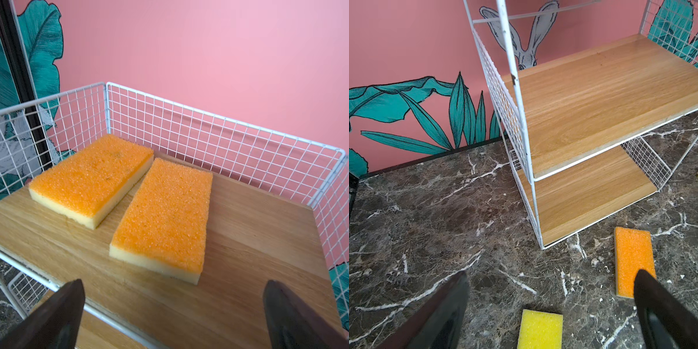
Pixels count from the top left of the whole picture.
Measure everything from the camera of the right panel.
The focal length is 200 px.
**What's the depth to the yellow sponge at pixel [539, 329]? Report lengths in inches. Number only.**
12.7

**What's the depth to the spot at pixel [569, 138]? Report lengths in inches. Number only.**
9.0

**What's the depth to the spot at pixel [580, 281]? Report lengths in inches. Number only.**
14.4

